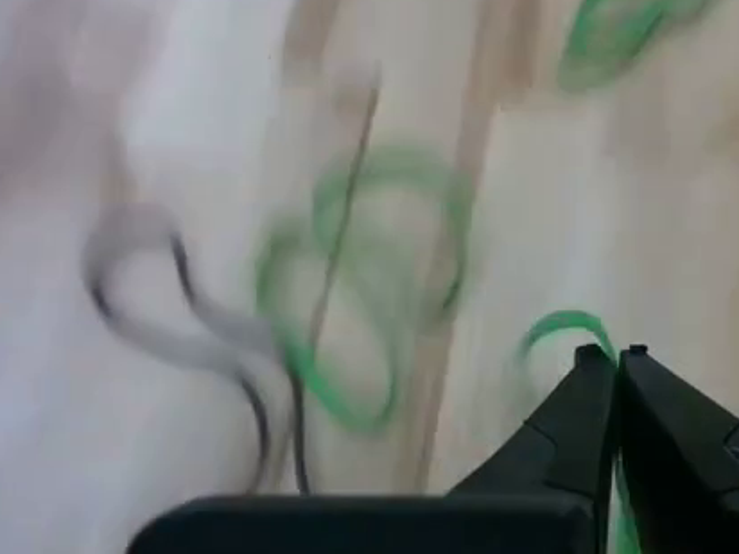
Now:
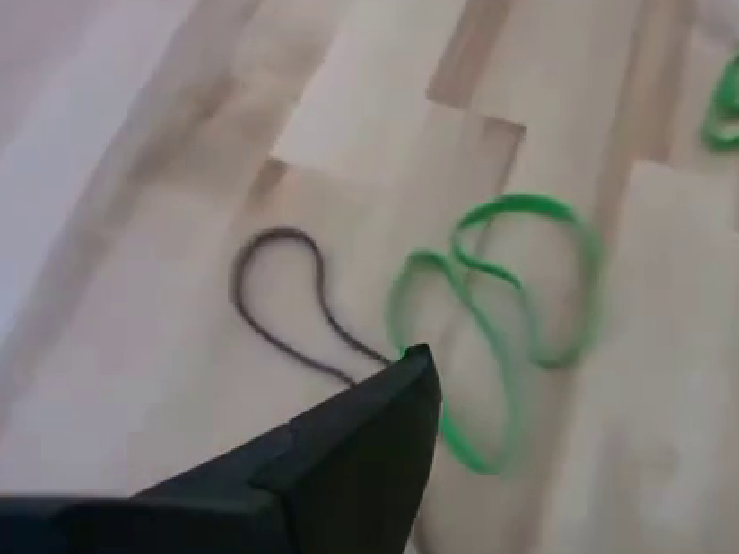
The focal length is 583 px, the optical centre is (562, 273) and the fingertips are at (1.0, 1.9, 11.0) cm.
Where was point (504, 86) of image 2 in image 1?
[354, 43]
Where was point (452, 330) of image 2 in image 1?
[324, 303]
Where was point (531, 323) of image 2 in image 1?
[404, 279]
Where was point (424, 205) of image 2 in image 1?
[282, 177]
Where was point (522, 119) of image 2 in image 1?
[377, 77]
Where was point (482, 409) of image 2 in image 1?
[360, 376]
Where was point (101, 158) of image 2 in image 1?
out of view
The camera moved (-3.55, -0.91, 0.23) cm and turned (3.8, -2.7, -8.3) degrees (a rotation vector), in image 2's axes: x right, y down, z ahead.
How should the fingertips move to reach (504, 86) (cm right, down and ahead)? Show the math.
In image 1: (354, 43)
Lens distortion: small
Without the rotation = (354, 43) rotated by (-3.8, 2.7, 8.3) degrees = (420, 65)
Disparity in x = 420 - 504 = -84 px
Pixels from centre = 420 - 562 = -142 px
Depth = (focal length · move right - pixels from centre · move ahead) / disparity = (583 · (-3.55) - (-142) · 0.23) / (-84) = (-2069.65 - (-32.66)) / (-84) = -2036.99 / (-84) = 24.2 cm
Right of the camera = (x - centre x) · depth / focal length = (504 - 562) · 24.2 / 583 = -2.4 cm
Down from the camera = (y - centre y) · depth / focal length = (86 - 273) · 24.2 / 583 = -7.8 cm
Offset = (right, down, depth) - fingertips = (-2.4, -7.8, 24.2) - (1.0, 1.9, 11.0) = (-3.4, -9.7, 13.2) cm
Between the fingers? no
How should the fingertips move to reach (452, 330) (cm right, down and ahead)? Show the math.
In image 1: (324, 303)
Lens distortion: small
Without the rotation = (324, 303) rotated by (-3.8, 2.7, 8.3) degrees = (350, 309)
Disparity in x = 350 - 452 = -102 px
Pixels from centre = 350 - 562 = -212 px
Depth = (focal length · move right - pixels from centre · move ahead) / disparity = (583 · (-3.55) - (-212) · 0.23) / (-102) = (-2069.65 - (-48.76)) / (-102) = -2020.89 / (-102) = 19.8 cm
Right of the camera = (x - centre x) · depth / focal length = (452 - 562) · 19.8 / 583 = -3.7 cm
Down from the camera = (y - centre y) · depth / focal length = (330 - 273) · 19.8 / 583 = 1.9 cm
Offset = (right, down, depth) - fingertips = (-3.7, 1.9, 19.8) - (1.0, 1.9, 11.0) = (-4.7, 0.0, 8.8) cm
Between the fingers? no
